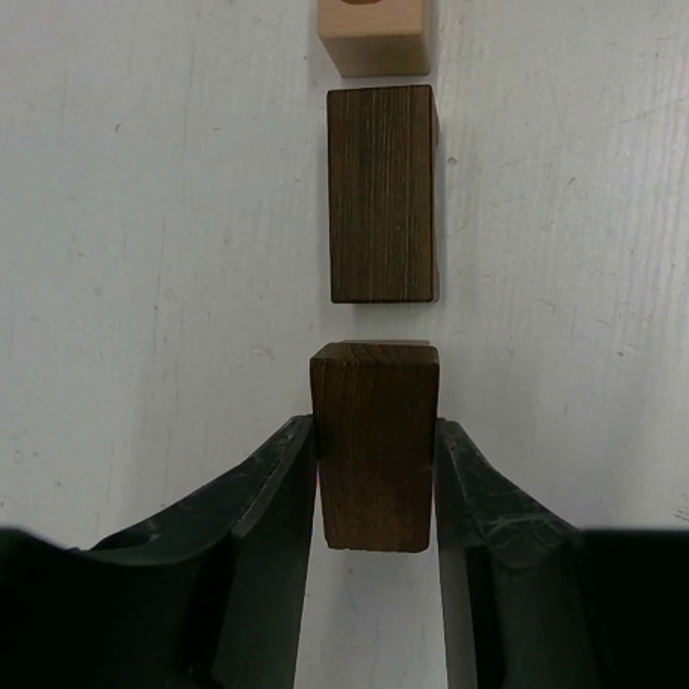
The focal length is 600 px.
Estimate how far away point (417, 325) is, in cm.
19.8
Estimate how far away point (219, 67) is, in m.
0.198
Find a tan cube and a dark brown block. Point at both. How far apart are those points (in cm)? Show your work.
Tan cube: pixel (370, 37), depth ≈ 16.3 cm
Dark brown block: pixel (381, 127), depth ≈ 16.4 cm
Gap across the image ≈ 2.5 cm
Depth gap = 16.4 - 16.3 = 0.1 cm
Straight-line distance = √(gap across the image² + depth gap²) = √(2.5² + 0.1²) = 2.5 cm
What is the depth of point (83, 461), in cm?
21.9
